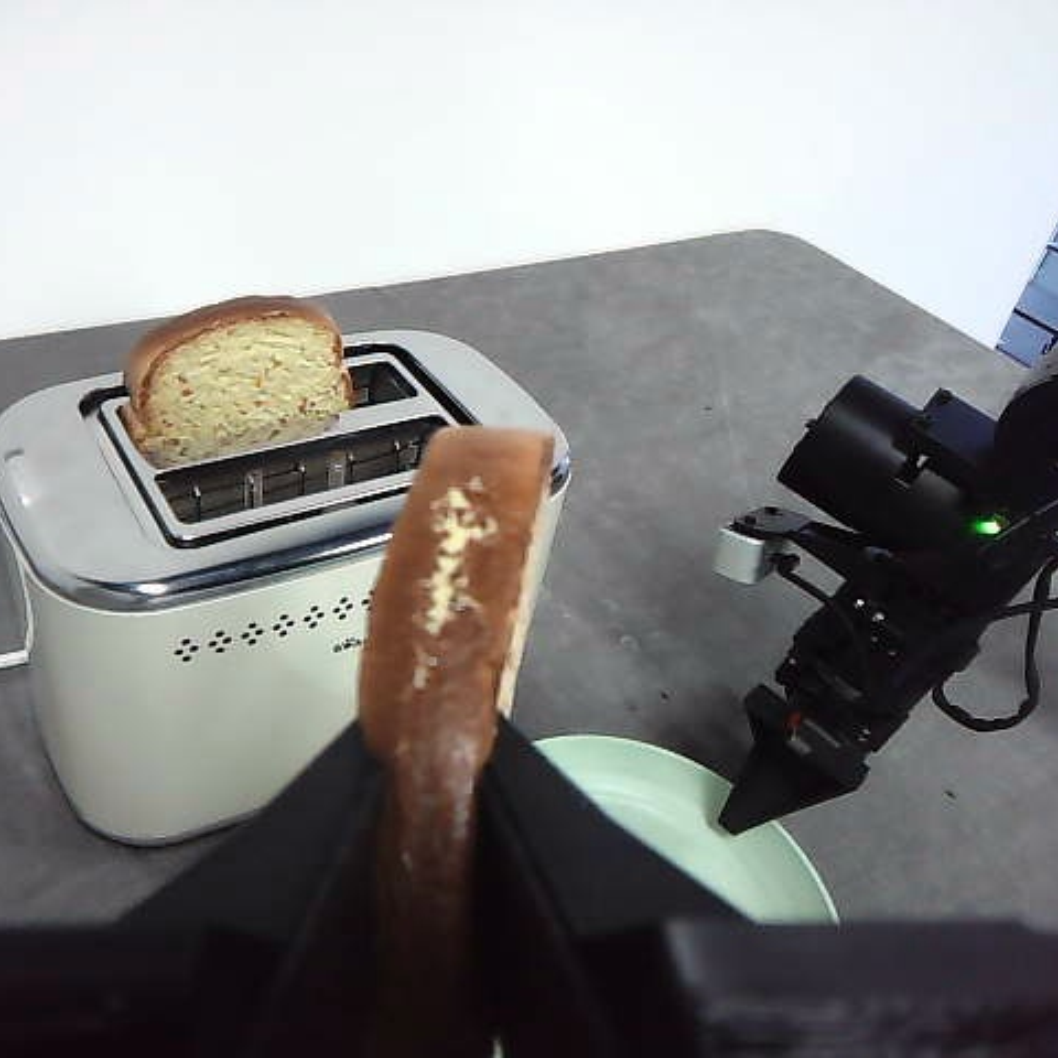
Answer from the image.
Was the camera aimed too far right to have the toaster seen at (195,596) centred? yes
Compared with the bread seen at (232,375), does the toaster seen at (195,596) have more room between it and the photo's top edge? yes
